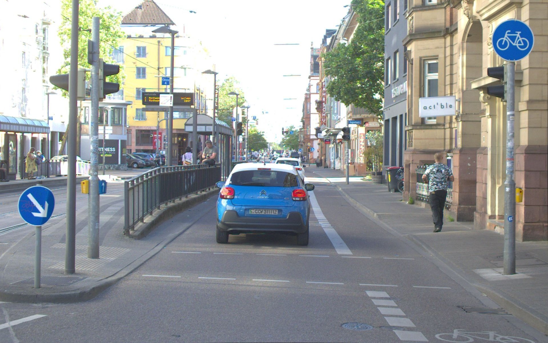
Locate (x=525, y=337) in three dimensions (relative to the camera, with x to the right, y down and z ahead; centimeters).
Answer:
(207, 138, 798)

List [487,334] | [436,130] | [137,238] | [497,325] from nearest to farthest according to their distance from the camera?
[487,334] < [497,325] < [137,238] < [436,130]

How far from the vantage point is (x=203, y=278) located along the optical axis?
38.0 feet

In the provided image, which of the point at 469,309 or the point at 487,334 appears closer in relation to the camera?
the point at 487,334

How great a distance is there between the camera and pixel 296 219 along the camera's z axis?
55.3 feet

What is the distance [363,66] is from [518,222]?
145 ft

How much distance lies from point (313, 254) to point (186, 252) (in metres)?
2.04

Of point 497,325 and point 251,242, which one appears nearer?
point 497,325

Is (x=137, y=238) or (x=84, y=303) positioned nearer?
(x=84, y=303)

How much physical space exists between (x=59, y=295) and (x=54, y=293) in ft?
0.47

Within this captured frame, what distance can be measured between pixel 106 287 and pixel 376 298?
2.84 metres

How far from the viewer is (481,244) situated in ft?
56.5

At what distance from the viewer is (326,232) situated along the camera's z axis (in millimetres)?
20566

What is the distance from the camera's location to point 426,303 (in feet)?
33.5

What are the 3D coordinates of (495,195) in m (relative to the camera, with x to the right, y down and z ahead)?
(4.91, 0.60, 21.53)

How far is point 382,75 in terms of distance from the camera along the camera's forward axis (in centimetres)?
5993

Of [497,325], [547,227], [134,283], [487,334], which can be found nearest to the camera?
[487,334]

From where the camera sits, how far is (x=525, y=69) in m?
18.6

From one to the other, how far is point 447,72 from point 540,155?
13.8 meters

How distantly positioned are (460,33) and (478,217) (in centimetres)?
798

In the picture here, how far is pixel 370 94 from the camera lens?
60.5 m

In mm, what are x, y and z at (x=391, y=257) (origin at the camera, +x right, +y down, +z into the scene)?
(1853, 1380, 15192)

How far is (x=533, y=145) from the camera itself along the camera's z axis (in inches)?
720
